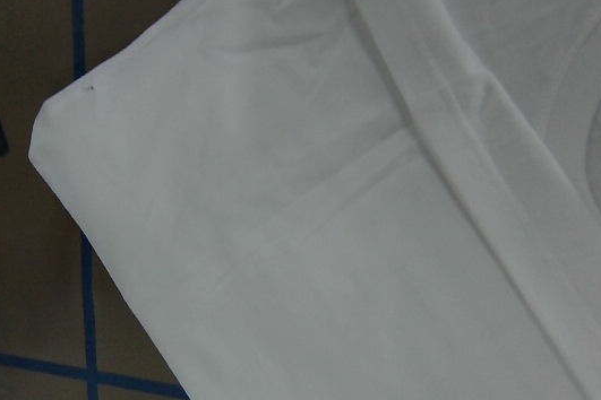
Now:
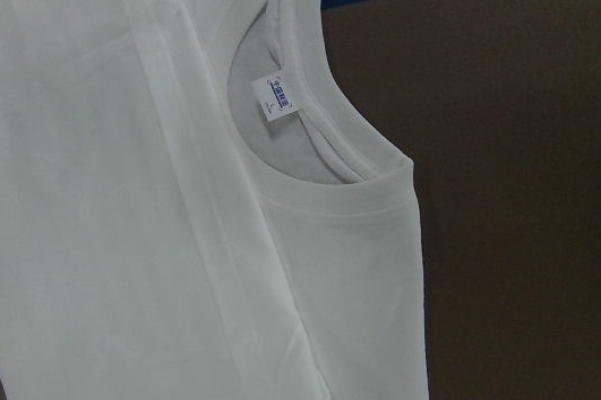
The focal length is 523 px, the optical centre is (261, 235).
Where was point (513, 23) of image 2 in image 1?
out of view
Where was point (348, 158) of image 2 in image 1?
out of view
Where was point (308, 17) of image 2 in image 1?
out of view
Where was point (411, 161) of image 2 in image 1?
out of view
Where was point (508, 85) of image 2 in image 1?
out of view
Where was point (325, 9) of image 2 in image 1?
out of view
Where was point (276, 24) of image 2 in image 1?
out of view
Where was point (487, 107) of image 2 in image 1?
out of view
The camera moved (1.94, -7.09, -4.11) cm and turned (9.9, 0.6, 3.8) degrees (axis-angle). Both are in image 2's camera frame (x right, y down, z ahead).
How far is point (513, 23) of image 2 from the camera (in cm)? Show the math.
In image 1: out of view, so can't triangulate
Estimated depth ~ 31.0 cm
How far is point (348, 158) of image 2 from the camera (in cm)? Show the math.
In image 1: out of view, so can't triangulate
Estimated depth ~ 33.8 cm
